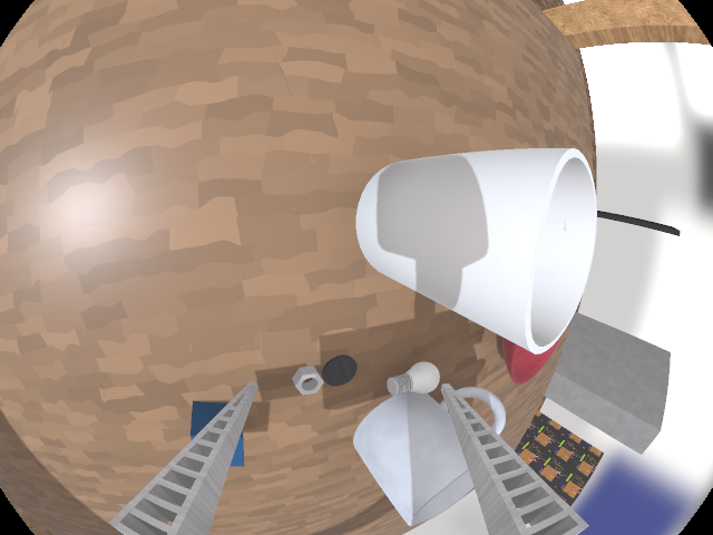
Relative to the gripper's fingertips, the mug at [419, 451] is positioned 5 cm right, 6 cm down and 1 cm back.
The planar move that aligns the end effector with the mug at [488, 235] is 4 cm right and 9 cm up.
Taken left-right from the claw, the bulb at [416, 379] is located 5 cm right.
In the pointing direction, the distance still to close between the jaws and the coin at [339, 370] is 3 cm.
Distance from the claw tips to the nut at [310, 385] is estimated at 3 cm.
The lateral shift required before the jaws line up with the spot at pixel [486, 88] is 11 cm right.
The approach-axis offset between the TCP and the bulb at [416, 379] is 4 cm.
